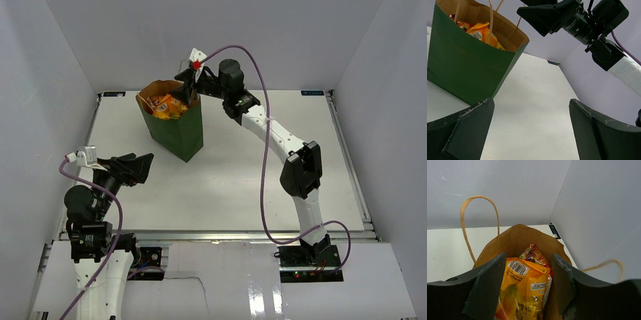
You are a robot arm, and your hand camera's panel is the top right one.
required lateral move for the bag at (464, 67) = left
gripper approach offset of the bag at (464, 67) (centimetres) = 18.6
